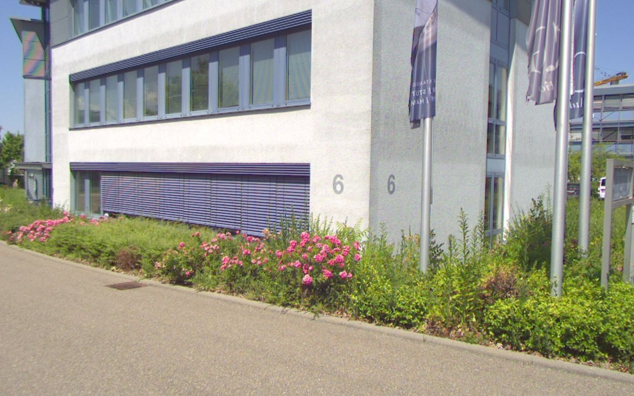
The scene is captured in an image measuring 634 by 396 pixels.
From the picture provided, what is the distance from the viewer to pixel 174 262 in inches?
302

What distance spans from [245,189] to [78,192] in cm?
1001

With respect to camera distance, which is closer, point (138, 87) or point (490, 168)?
point (490, 168)

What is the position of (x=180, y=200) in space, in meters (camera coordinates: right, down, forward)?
(-3.94, 0.07, 14.50)

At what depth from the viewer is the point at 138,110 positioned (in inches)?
629

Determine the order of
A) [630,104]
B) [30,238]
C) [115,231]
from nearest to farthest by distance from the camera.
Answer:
[115,231]
[30,238]
[630,104]

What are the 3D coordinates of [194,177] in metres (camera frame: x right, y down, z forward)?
(-3.41, -0.55, 14.01)

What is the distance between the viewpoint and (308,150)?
1112cm

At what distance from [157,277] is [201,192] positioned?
19.2 ft

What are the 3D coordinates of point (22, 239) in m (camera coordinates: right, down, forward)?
(-7.15, 0.96, 12.05)

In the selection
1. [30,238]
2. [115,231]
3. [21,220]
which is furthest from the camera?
[21,220]

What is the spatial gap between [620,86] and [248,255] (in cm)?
5307

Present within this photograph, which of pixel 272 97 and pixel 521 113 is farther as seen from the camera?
pixel 521 113

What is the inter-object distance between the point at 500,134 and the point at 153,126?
10588mm

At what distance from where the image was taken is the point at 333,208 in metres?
10.8

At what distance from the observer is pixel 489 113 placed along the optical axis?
14238 millimetres

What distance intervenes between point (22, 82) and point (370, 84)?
923 inches

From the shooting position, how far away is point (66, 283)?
7.71 meters

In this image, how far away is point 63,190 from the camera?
766 inches

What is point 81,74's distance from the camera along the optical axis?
18164mm

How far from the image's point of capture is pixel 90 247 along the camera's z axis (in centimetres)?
982

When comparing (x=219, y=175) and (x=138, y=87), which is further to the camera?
(x=138, y=87)

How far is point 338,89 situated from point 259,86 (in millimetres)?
2659
